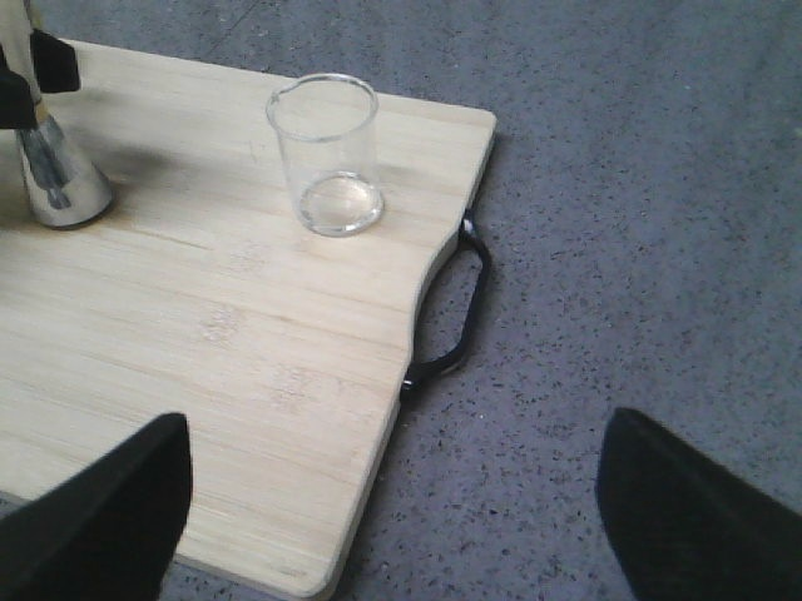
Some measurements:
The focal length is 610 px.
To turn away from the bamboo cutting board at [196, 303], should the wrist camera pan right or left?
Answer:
Right
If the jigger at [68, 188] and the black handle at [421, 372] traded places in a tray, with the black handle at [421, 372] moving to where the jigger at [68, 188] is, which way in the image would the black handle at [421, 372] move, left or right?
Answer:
Left
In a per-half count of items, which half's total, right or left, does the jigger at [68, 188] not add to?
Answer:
Right
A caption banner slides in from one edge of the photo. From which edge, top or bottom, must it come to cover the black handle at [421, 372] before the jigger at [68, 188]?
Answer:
Bottom
